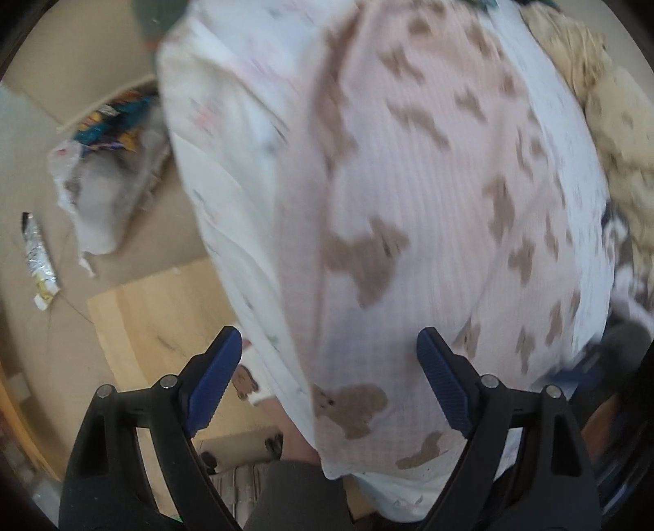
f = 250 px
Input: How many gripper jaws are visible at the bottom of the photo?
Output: There are two gripper jaws.
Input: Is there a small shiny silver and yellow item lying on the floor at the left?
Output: Yes, there is
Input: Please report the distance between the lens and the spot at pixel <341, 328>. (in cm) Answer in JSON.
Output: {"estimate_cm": 11.5}
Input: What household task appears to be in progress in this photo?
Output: Handling or folding laundry
